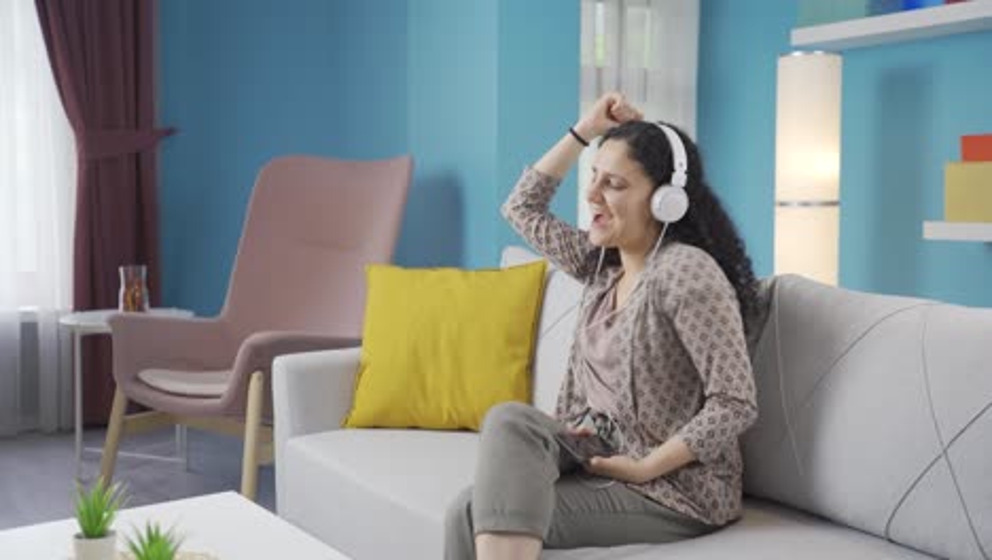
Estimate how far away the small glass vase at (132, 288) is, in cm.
369.5
